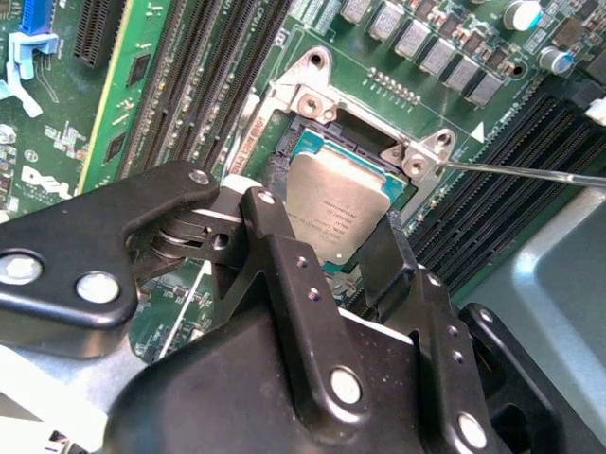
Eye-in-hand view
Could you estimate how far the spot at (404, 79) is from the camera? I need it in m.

0.13 m

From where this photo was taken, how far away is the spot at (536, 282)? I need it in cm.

16 cm

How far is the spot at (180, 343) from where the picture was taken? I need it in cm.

21 cm

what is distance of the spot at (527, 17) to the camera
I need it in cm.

11 cm

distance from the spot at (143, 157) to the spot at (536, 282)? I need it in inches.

7 in

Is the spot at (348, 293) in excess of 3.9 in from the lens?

Yes

